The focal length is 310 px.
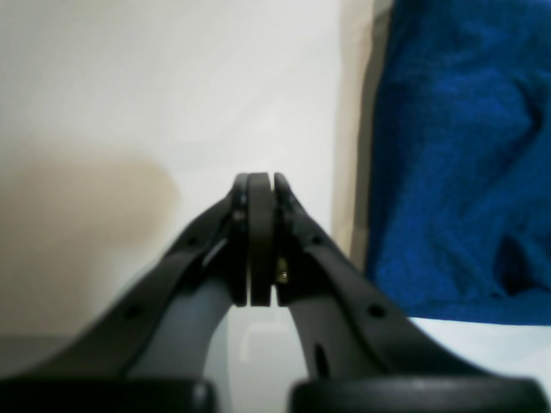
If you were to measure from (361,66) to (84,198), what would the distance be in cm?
15.8

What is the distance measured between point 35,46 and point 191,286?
0.470ft

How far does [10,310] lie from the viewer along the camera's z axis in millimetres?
127

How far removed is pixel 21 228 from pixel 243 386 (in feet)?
0.408

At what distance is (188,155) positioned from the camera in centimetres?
15.0

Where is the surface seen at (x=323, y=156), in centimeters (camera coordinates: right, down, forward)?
(2.5, -2.7, 16.8)

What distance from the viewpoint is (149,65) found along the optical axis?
0.149 m

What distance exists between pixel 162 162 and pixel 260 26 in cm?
8.9

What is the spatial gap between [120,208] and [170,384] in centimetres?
11.9

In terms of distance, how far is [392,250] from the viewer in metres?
0.168

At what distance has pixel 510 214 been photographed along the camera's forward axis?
0.188 metres

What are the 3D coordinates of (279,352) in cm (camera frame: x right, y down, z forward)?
(0.2, 7.3, 15.5)

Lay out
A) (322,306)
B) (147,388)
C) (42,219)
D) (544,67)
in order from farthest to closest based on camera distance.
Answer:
(544,67)
(42,219)
(322,306)
(147,388)

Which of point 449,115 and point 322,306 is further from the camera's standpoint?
point 449,115

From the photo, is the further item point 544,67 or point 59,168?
point 544,67

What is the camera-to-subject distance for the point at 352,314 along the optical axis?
6.2cm

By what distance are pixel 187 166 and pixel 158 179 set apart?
1.5 centimetres

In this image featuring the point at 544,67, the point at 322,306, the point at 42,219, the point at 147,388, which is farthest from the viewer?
the point at 544,67

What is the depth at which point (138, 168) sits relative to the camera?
14.4 cm

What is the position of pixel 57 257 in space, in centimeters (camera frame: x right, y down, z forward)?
(-9.7, 2.3, 13.3)

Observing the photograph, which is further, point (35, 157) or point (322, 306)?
point (35, 157)

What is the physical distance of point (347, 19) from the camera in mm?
176

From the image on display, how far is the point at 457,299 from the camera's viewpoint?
17.8 cm
